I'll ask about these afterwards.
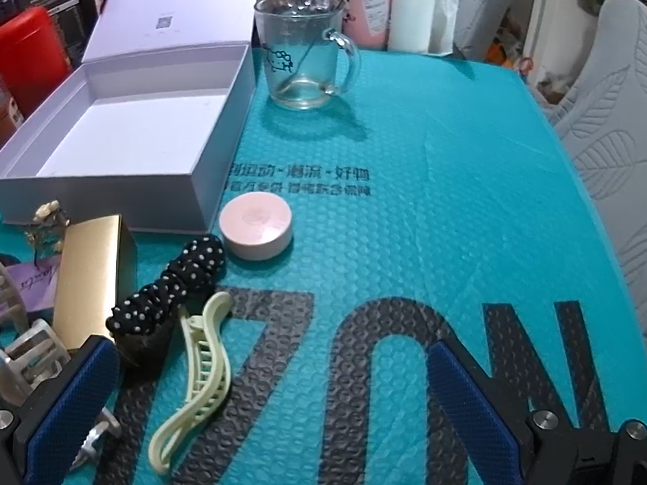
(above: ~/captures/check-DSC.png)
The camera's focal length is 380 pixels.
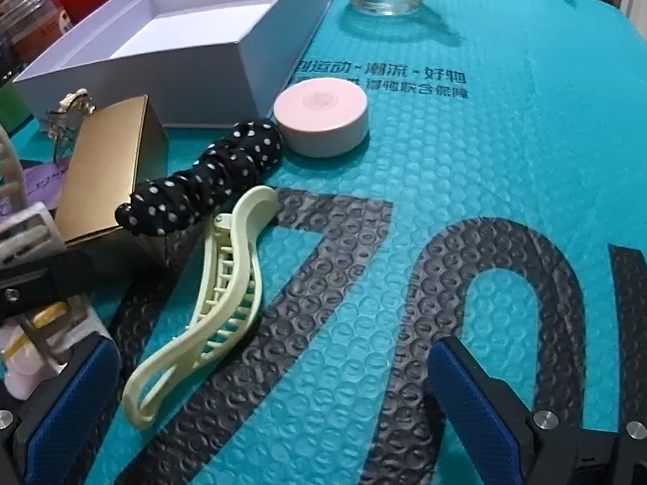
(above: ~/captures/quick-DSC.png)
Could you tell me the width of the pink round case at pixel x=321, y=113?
Looks like 4.7 cm.
